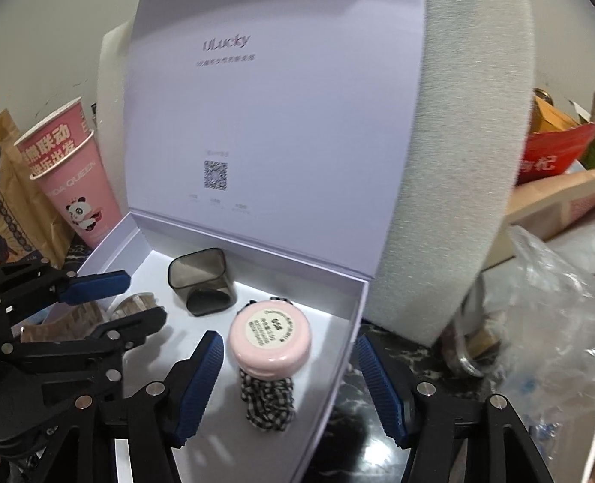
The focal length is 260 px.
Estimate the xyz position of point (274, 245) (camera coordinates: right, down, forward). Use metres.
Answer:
(-0.015, 0.002, 0.170)

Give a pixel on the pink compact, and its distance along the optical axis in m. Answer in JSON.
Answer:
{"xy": [269, 337], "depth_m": 0.141}

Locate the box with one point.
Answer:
(341, 358)

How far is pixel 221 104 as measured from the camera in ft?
0.47

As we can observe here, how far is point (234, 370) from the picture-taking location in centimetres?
17.1

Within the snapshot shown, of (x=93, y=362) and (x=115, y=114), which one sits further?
(x=115, y=114)

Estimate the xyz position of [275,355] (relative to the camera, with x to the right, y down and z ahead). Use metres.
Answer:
(-0.012, 0.062, 0.133)

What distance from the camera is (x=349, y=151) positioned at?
130 millimetres

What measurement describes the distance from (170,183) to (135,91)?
0.298 ft

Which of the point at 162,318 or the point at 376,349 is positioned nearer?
the point at 376,349

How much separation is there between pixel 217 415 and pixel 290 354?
79 millimetres

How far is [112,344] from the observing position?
9.9 cm

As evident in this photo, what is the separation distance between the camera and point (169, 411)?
61 millimetres

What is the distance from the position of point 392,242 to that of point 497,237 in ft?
0.24

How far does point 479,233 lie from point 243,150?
0.14 m

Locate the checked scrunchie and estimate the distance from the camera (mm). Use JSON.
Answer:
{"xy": [268, 406], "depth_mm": 133}

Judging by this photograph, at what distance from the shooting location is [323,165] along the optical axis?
0.452 feet

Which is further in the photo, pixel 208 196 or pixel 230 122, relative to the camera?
pixel 208 196

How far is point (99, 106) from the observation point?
186mm

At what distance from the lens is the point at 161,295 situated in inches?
8.46
